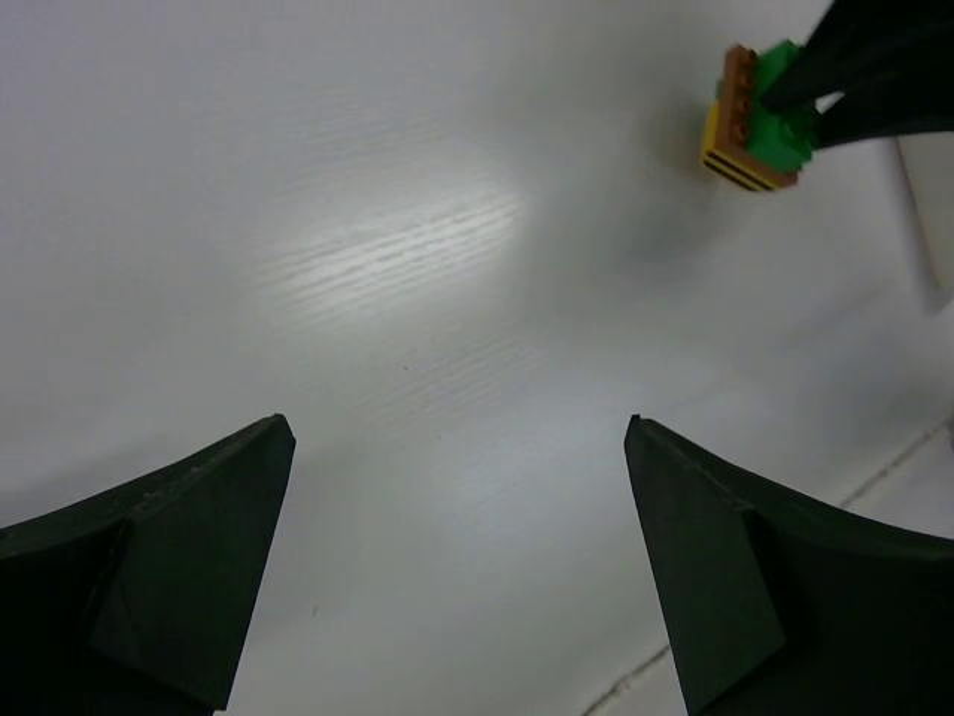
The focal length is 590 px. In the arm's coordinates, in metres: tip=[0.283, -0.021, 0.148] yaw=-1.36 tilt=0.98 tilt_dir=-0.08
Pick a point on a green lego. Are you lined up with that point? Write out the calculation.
Green lego: pixel (783, 140)
Spot straight below the gripper: (352, 411)
Offset right in the image ≈ 0.216 m
Offset up in the image ≈ 0.142 m
Image right, in the arm's axes = (cos(yaw), sin(yaw)) = (cos(-1.36), sin(-1.36)) = (0.209, -0.978)
Image up, in the arm's axes = (-sin(yaw), cos(yaw)) = (0.978, 0.209)
Move = offset right * image right + offset up * image up = 0.216 * (0.209, -0.978) + 0.142 * (0.978, 0.209) = (0.184, -0.182) m
Target = tip + move = (0.283, -0.021) + (0.184, -0.182) = (0.467, -0.203) m
Length of the move = sqrt(0.184^2 + (-0.182)^2) = 0.259 m
Lined up (within 0.02 m)? 0.259 >= 0.02, so no
